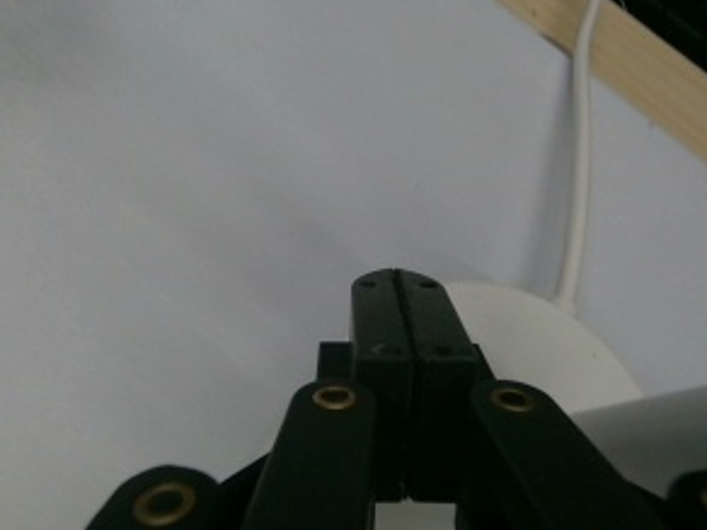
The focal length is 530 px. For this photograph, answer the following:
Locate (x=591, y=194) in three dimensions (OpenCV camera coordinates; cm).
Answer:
(9.9, -2.9, 22.2)

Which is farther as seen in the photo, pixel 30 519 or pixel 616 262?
pixel 616 262

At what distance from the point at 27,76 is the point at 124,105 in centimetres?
3.2

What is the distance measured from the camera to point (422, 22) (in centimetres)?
23.6

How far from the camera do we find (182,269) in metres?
0.161

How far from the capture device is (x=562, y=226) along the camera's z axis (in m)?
0.211

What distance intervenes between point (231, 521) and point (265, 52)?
0.604ft

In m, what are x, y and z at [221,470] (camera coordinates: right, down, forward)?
(-0.036, 0.056, 0.141)

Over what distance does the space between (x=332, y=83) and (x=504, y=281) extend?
10.1 centimetres

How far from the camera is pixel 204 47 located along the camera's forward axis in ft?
0.649

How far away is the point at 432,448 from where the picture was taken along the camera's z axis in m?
0.080

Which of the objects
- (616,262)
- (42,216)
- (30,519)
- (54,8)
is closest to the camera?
(30,519)

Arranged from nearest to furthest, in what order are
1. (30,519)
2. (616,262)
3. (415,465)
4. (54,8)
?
(415,465) < (30,519) < (54,8) < (616,262)

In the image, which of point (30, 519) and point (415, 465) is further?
point (30, 519)

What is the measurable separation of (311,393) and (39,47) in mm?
173

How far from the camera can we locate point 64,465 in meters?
0.131

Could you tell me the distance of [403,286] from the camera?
11.3cm

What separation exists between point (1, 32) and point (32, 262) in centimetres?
8.8

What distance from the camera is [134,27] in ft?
0.630

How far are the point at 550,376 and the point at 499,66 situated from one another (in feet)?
0.495

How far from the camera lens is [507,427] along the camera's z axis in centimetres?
6.8

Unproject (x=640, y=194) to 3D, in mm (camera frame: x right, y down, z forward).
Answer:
(123, -30, 230)

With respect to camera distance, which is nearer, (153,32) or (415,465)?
(415,465)
